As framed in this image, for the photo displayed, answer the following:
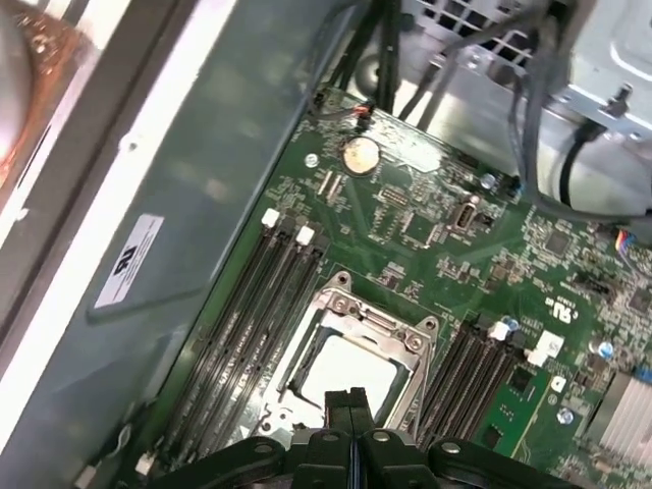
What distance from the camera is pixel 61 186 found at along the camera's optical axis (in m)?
0.078

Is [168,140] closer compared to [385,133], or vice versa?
[168,140]

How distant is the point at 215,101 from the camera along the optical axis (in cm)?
12.4

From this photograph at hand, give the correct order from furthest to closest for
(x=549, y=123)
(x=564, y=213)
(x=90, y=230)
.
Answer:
1. (x=549, y=123)
2. (x=564, y=213)
3. (x=90, y=230)

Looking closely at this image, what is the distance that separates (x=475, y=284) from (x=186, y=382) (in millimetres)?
172

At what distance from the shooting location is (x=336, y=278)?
227mm

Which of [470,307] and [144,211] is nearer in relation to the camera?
[144,211]

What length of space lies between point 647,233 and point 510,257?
3.52 inches

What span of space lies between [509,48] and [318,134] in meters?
0.118

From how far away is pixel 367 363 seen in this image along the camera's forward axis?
0.220 metres

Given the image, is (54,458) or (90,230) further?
(54,458)

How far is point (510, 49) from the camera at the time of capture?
0.225 m

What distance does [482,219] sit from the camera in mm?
222

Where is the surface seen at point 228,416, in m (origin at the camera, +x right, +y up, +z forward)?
(-0.054, -0.094, 0.226)

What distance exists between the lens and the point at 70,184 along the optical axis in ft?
0.258

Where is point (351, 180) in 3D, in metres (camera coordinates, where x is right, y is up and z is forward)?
(0.016, 0.038, 0.230)

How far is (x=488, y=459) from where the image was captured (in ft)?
0.333

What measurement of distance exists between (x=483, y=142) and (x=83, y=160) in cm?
22.4

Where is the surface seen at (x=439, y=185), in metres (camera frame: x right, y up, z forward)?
(0.066, 0.036, 0.230)

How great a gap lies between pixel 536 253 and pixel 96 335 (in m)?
0.220

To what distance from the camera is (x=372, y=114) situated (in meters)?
0.217

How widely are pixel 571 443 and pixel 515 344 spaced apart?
0.074m

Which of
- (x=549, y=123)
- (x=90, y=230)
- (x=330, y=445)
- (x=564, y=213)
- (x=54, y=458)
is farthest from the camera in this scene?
(x=549, y=123)
